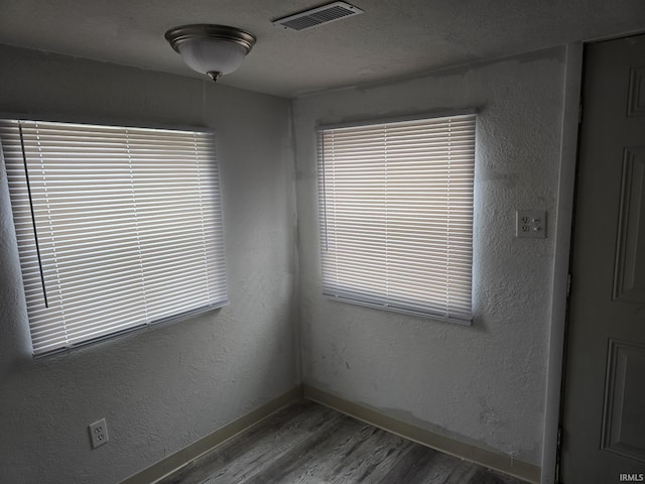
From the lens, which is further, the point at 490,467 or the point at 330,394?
the point at 330,394

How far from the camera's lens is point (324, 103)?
8.38 feet

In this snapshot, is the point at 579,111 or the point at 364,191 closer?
the point at 579,111

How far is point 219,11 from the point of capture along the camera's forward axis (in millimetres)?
1312

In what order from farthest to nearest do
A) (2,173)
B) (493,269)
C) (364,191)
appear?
(364,191) → (493,269) → (2,173)

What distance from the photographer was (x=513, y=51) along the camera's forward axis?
1837 mm

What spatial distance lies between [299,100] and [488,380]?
78.4 inches

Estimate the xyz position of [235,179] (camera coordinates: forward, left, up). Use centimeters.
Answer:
(243, 51, 36)

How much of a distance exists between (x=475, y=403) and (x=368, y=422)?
750 mm

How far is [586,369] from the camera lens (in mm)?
1883

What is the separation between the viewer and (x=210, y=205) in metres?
2.31

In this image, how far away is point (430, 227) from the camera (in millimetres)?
2215

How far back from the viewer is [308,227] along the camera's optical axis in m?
2.76

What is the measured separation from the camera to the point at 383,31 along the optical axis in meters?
1.53

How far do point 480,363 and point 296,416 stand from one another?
4.19 ft

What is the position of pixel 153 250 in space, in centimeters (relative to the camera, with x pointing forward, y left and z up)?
(207, 84, -4)

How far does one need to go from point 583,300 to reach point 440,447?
1.16m

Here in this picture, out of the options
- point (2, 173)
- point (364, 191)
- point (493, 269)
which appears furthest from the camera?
point (364, 191)

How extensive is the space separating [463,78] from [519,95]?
0.28 metres

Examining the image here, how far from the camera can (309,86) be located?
2.40 meters

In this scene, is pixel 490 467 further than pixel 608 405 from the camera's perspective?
Yes

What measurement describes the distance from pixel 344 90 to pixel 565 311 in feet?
5.44

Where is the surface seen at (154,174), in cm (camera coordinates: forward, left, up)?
(205, 83, 33)
